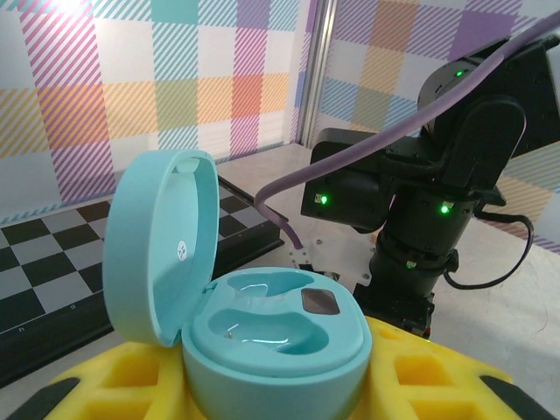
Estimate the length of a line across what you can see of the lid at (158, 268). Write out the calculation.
Physical size ≈ 3.4 cm
Endpoints: (152, 343), (168, 151)
Size in pixels = √((168 − 152)² + (343 − 151)²) = 193 px
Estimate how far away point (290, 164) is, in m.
0.759
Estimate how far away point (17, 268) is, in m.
0.341
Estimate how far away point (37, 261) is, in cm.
35.3
